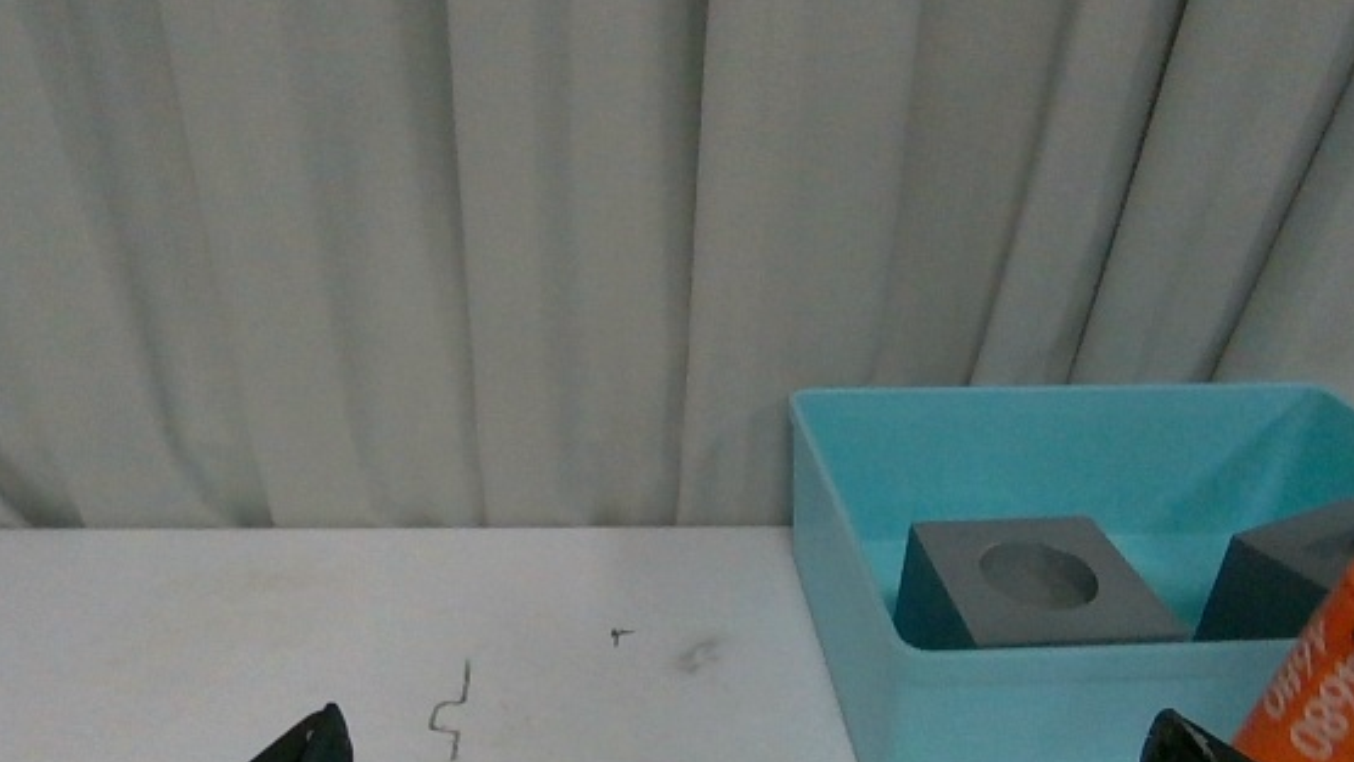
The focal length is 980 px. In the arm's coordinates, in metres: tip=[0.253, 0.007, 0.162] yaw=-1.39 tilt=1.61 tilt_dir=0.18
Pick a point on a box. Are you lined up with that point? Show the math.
Box: pixel (1004, 746)
Spot straight below the gripper: below the image
Offset right in the image: about 0.142 m
Offset up in the image: about 0.216 m
Image right, in the arm's axes = (cos(yaw), sin(yaw)) = (cos(-1.39), sin(-1.39)) = (0.180, -0.984)
Image up, in the arm's axes = (-sin(yaw), cos(yaw)) = (0.984, 0.180)
Move = offset right * image right + offset up * image up = 0.142 * (0.180, -0.984) + 0.216 * (0.984, 0.180) = (0.238, -0.101) m
New position = tip + move = (0.253, 0.007) + (0.238, -0.101) = (0.491, -0.094) m
Length of the move = sqrt(0.238^2 + (-0.101)^2) = 0.259 m
Lined up (within 0.02 m)? 0.259 >= 0.02, so no
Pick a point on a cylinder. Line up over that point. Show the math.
Cylinder: pixel (1333, 721)
Spot straight below the gripper: below the image
Offset right in the image: about 0.200 m
Offset up in the image: about 0.142 m
Image right, in the arm's axes = (cos(yaw), sin(yaw)) = (cos(-1.39), sin(-1.39)) = (0.180, -0.984)
Image up, in the arm's axes = (-sin(yaw), cos(yaw)) = (0.984, 0.180)
Move = offset right * image right + offset up * image up = 0.200 * (0.180, -0.984) + 0.142 * (0.984, 0.180) = (0.176, -0.171) m
New position = tip + move = (0.253, 0.007) + (0.176, -0.171) = (0.429, -0.164) m
Length of the move = sqrt(0.176^2 + (-0.171)^2) = 0.245 m
Lined up before the move (within 0.02 m)? 0.245 >= 0.02, so no
